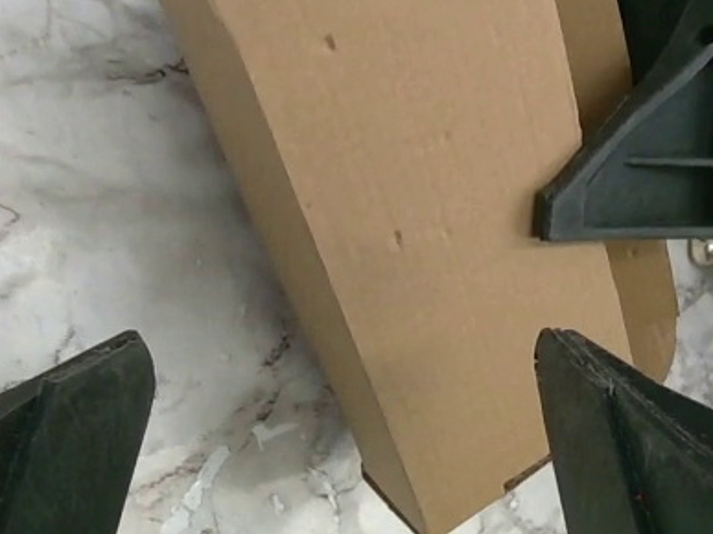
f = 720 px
Which one is closer to the lens, the spot at (104,437) or the spot at (356,417), in this image?
The spot at (104,437) is nearer the lens.
dist the spot at (69,186) to the spot at (505,411)?
It's about 5.7 inches.
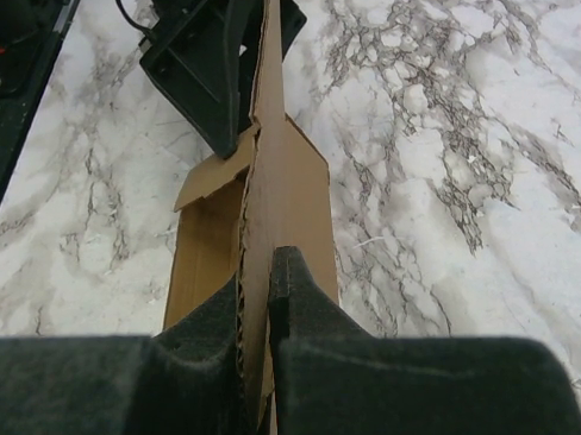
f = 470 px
Which one is closer to the lens, the spot at (537,245) or the spot at (332,143), in this image?
The spot at (537,245) is nearer the lens.
dist the spot at (536,158) to the spot at (382,306)?
It's about 7.5 inches.
